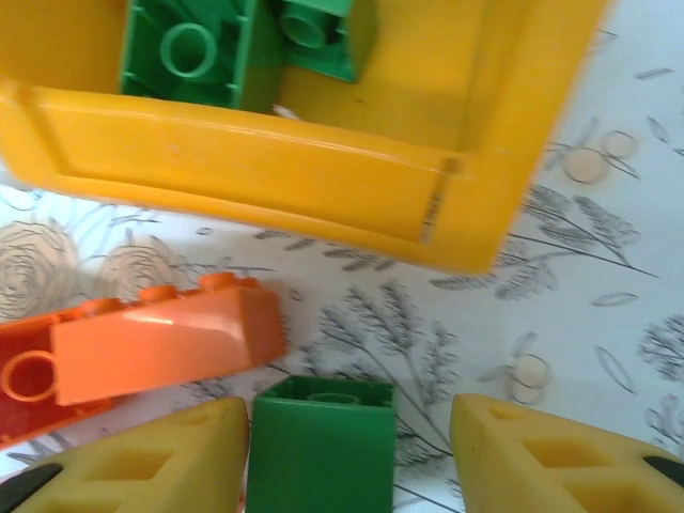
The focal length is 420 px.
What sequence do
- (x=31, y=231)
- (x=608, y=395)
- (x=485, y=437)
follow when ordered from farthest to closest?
(x=31, y=231)
(x=608, y=395)
(x=485, y=437)

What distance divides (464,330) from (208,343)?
0.068 metres

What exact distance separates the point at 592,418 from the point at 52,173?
0.497 ft

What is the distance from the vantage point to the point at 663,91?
0.118m

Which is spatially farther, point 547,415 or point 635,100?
point 635,100

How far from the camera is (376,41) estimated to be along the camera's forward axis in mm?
128

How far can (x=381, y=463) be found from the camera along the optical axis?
3.36 inches

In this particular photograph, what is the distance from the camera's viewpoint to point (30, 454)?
0.129 metres

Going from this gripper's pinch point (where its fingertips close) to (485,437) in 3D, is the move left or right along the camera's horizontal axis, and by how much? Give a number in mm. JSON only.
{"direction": "right", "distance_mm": 24}

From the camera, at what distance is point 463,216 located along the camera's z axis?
8.2 cm

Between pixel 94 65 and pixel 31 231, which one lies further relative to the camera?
pixel 31 231

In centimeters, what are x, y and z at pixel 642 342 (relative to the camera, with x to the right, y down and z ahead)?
(8.0, 2.3, 11.1)

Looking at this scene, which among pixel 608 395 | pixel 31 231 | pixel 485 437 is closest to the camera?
pixel 485 437

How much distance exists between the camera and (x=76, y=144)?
0.096 m

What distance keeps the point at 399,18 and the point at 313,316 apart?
0.313 ft

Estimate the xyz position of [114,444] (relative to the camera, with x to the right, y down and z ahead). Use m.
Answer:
(-0.039, 0.032, 0.069)

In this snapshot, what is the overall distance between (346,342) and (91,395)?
6.5 centimetres

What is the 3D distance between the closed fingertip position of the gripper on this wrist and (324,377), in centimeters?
2.8

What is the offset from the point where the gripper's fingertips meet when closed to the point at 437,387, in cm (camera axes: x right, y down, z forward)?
(2.5, 0.1, 2.3)

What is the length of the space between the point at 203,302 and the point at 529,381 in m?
0.088

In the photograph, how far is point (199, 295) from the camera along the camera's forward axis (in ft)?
0.312

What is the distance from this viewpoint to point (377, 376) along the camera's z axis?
11.9 centimetres

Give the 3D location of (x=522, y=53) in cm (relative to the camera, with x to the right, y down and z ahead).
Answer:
(2.6, -3.0, 6.1)

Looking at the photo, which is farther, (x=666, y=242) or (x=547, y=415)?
(x=666, y=242)

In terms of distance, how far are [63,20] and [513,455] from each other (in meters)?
0.134

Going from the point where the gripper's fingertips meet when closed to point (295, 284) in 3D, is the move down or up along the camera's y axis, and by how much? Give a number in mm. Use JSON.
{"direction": "up", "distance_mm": 27}

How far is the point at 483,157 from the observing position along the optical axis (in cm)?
7.4
